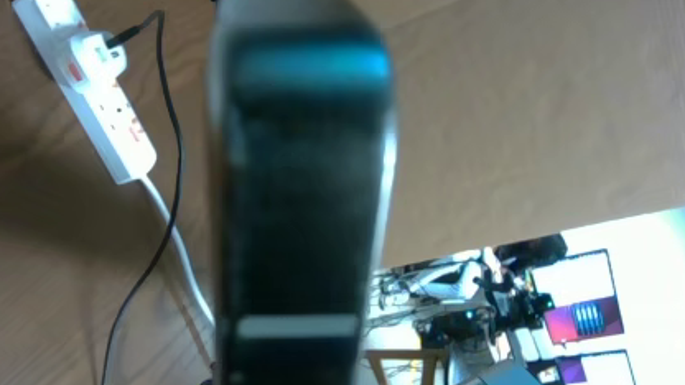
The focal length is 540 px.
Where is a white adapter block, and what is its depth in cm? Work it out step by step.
Pixel: (86, 64)
Endpoints: (64, 96), (126, 59)
Size in the image = √((126 − 64)² + (96 − 59)²) = 72 px
Real size ≈ 7.2 cm
Distance = focal length × real size ÷ size in the image = 540 × 7.2 ÷ 72 = 54.0 cm
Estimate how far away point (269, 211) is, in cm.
5.0
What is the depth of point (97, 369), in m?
0.491
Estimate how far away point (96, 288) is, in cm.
51.4
